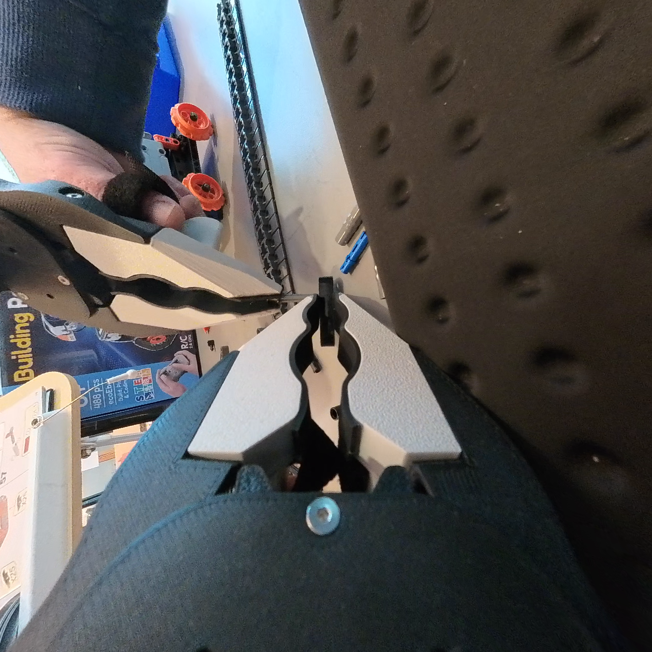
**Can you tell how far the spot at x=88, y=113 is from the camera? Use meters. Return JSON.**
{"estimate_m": 0.155}

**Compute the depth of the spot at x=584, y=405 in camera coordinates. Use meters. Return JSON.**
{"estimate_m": 0.060}

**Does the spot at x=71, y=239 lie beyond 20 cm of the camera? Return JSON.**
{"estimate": false}

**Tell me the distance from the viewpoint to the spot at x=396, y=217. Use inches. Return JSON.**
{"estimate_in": 3.8}

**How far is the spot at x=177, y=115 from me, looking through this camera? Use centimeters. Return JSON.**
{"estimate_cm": 27.3}

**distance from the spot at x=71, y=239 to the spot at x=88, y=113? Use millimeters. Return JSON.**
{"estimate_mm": 84}

